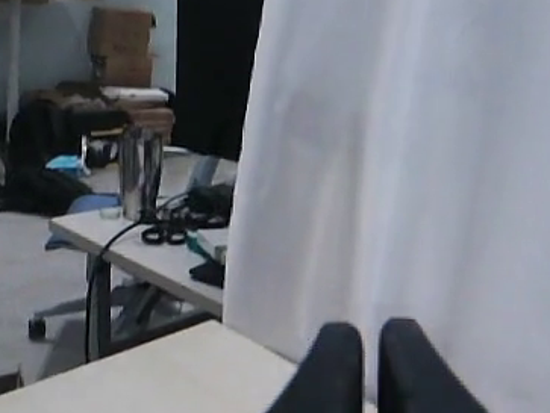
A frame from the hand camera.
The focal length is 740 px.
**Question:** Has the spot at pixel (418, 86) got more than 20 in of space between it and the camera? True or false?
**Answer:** true

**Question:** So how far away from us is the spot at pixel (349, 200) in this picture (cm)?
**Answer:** 92 cm, roughly.

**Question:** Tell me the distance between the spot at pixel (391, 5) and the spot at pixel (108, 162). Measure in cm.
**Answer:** I'd say 366 cm.

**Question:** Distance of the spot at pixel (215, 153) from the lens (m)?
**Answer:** 1.43 m from the camera.

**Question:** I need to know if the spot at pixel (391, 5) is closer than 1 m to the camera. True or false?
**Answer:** true

